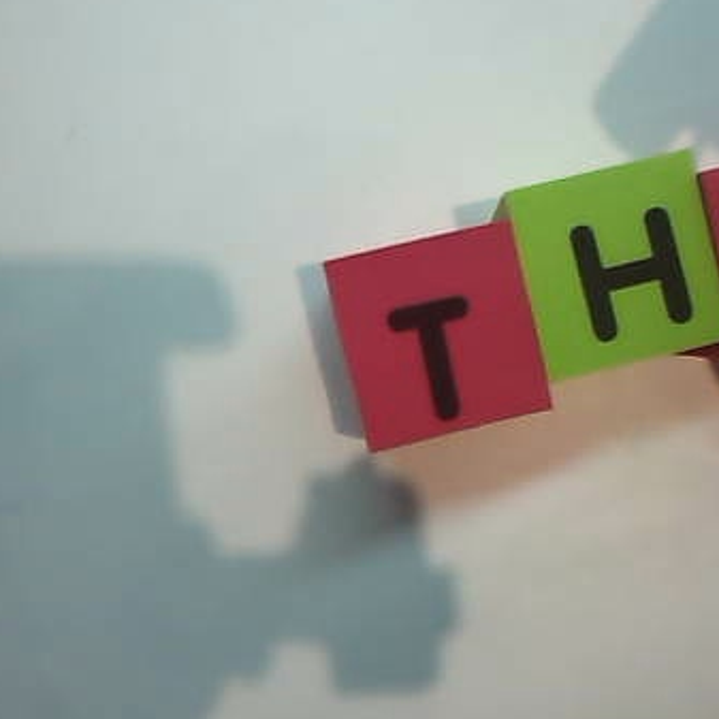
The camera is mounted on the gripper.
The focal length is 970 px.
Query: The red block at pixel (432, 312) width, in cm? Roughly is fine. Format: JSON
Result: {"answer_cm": 5}
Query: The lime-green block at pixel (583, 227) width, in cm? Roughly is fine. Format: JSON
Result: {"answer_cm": 5}
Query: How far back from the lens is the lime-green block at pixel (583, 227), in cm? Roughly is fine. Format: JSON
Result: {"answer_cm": 25}
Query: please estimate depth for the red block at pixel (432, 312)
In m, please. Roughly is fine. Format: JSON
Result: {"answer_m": 0.24}
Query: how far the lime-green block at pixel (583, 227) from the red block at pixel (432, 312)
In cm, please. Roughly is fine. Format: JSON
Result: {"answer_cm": 5}
